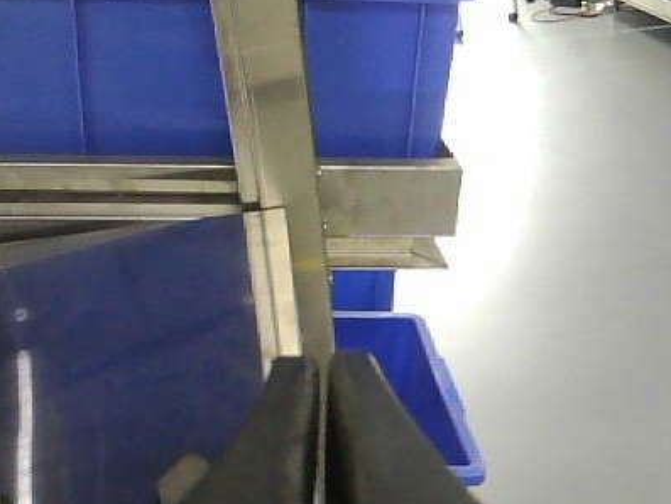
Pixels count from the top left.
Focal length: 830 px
At what distance from the camera does the spot at pixel (305,376) appear? Roughly is fine. 12 centimeters
Which one is closer to the lens, the spot at pixel (232,213) or the spot at pixel (502,225), in this image? The spot at pixel (232,213)
how far is it the spot at pixel (398,124) to the spot at pixel (149,17)
Roughly is fine. 23 centimeters
